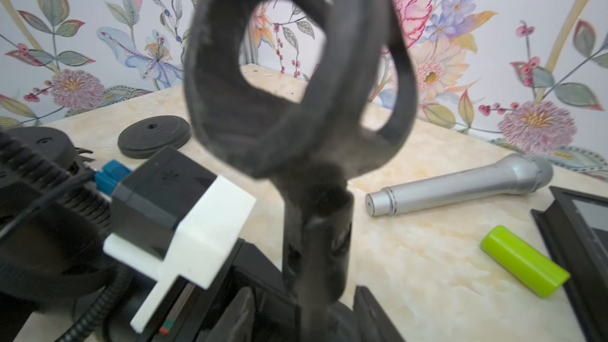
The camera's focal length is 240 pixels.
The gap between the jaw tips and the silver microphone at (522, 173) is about 0.329 m.
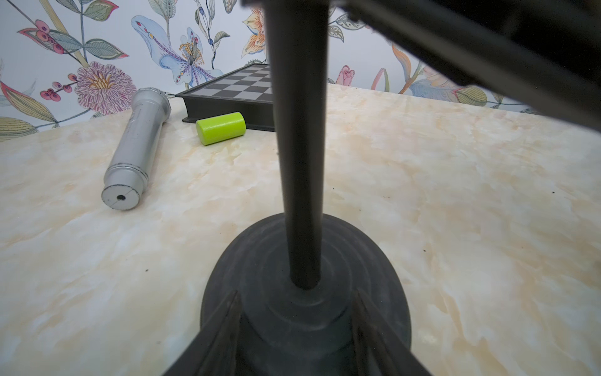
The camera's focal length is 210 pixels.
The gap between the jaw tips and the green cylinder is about 0.230 m.
